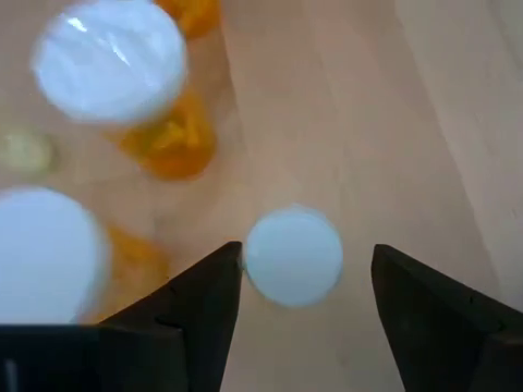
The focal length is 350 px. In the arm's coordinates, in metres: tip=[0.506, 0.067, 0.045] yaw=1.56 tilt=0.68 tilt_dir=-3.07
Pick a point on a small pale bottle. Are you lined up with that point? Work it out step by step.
Small pale bottle: pixel (295, 256)
Spot straight below the gripper: (309, 260)
Offset right in the picture ≈ -0.004 m
Offset up in the picture ≈ -0.001 m
Picture right, in the arm's axes = (cos(yaw), sin(yaw)) = (cos(1.56), sin(1.56)) = (0.011, 1.000)
Picture up, in the arm's axes = (-sin(yaw), cos(yaw)) = (-1.000, 0.011)
Move = offset right × picture right + offset up × picture up = -0.004 × (0.011, 1.000) + (-0.001) × (-1.000, 0.011) = (0.001, -0.004) m
Target = tip + move = (0.506, 0.067) + (0.001, -0.004) = (0.507, 0.063) m
Length of the move = √(0.001² + (-0.004)²) = 0.004 m
Lined up (within 0.02 m)? 0.004 < 0.02, so yes
